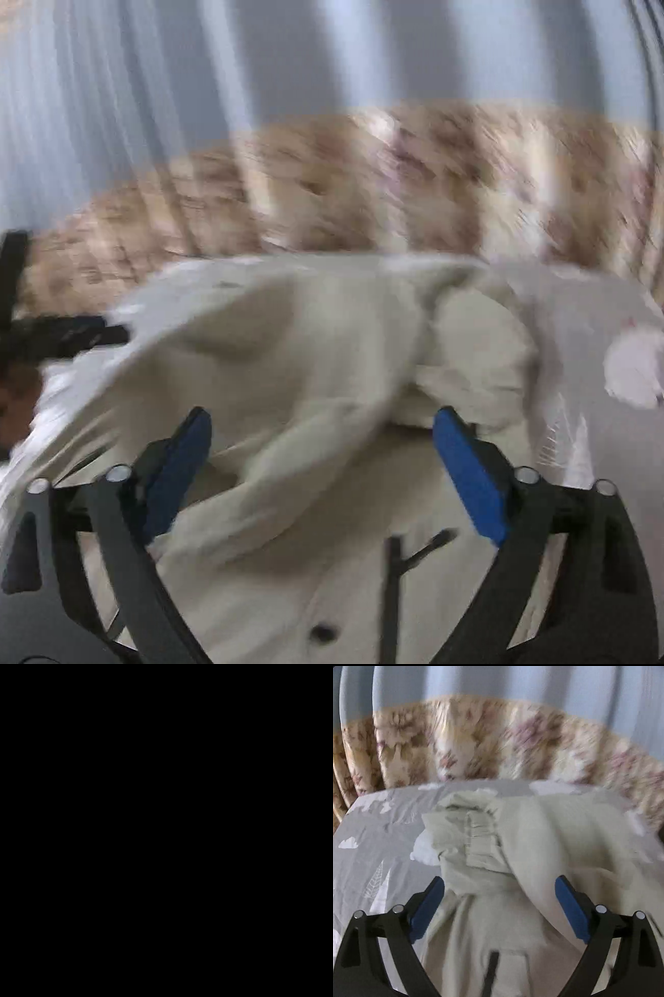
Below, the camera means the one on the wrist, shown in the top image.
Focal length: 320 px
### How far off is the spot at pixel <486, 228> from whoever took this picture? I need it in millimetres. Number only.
543

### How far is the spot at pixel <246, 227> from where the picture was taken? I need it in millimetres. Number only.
715

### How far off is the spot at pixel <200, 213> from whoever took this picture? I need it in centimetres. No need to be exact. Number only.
64

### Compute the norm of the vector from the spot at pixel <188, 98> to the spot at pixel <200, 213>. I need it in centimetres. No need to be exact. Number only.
28

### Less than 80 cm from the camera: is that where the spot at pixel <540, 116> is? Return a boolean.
true

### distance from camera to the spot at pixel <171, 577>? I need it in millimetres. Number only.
153

